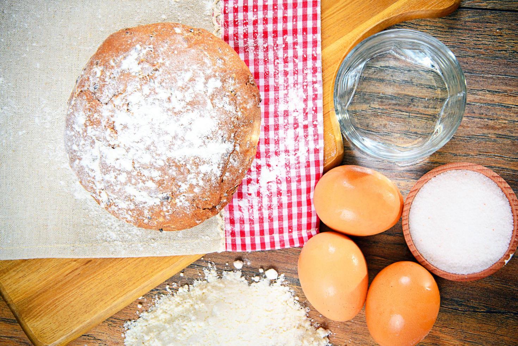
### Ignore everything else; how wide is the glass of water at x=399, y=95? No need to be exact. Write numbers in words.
Nine centimetres

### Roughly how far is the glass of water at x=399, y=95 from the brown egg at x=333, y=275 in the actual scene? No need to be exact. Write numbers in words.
Twelve centimetres

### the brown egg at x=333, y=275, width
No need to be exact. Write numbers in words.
Four centimetres

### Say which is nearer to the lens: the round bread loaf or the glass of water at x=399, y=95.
The round bread loaf

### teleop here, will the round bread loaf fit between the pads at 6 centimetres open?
No

